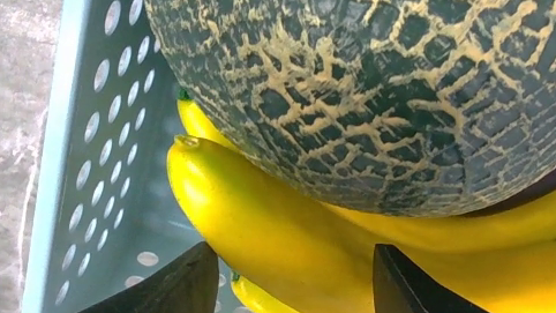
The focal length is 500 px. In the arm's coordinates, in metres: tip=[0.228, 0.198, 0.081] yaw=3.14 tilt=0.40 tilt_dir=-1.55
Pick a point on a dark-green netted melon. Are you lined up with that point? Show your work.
Dark-green netted melon: pixel (410, 52)
Going straight down, the gripper lands at: (296, 252)
Offset right in the picture ≈ 0.020 m
Offset up in the picture ≈ 0.069 m
Picture right, in the arm's axes = (cos(yaw), sin(yaw)) = (cos(3.14), sin(3.14)) = (-1.000, 0.002)
Picture up, in the arm's axes = (-sin(yaw), cos(yaw)) = (-0.002, -1.000)
Move = offset right · picture right + offset up · picture up = 0.020 · (-1.000, 0.002) + 0.069 · (-0.002, -1.000) = (-0.020, -0.069) m
Goal = tip + move = (0.228, 0.198) + (-0.020, -0.069) = (0.208, 0.129) m
Distance to move = √((-0.020)² + (-0.069)²) = 0.072 m
Lined up (within 0.02 m)? 0.072 ≥ 0.02, so no
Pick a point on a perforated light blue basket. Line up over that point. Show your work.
Perforated light blue basket: pixel (111, 231)
Going straight down, the gripper lands at: (296, 252)
Offset right in the picture ≈ -0.067 m
Offset up in the picture ≈ -0.009 m (as if seen from straight overhead; perspective puts the point's pixel above the landing spot)
Picture right, in the arm's axes = (cos(yaw), sin(yaw)) = (cos(3.14), sin(3.14)) = (-1.000, 0.002)
Picture up, in the arm's axes = (-sin(yaw), cos(yaw)) = (-0.002, -1.000)
Move = offset right · picture right + offset up · picture up = -0.067 · (-1.000, 0.002) + (-0.009) · (-0.002, -1.000) = (0.067, 0.009) m
Goal = tip + move = (0.228, 0.198) + (0.067, 0.009) = (0.295, 0.207) m
Distance to move = √(0.067² + 0.009²) = 0.068 m
Lined up to begin with (within 0.02 m)? 0.068 ≥ 0.02, so no
